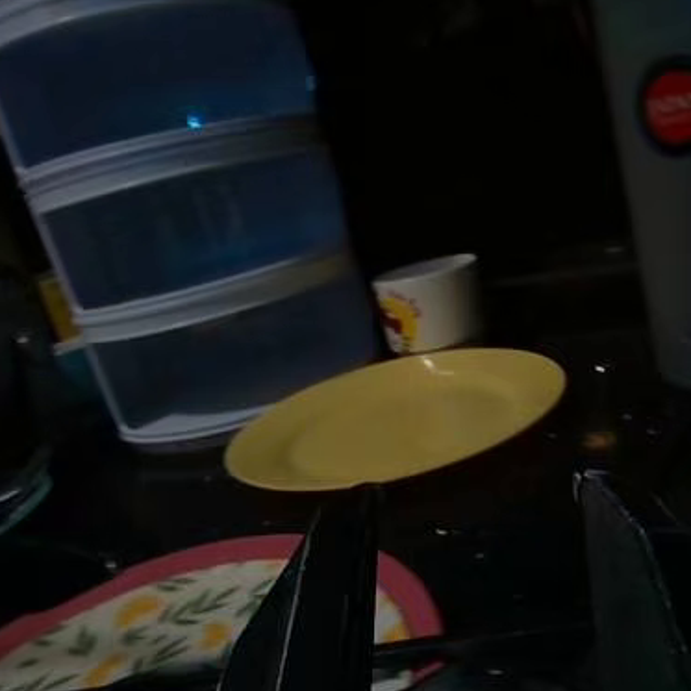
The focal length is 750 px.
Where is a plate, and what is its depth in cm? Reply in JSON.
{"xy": [397, 419], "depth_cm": 50.6}
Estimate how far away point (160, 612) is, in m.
0.32
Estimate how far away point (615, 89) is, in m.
0.40
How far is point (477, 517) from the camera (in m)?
0.35
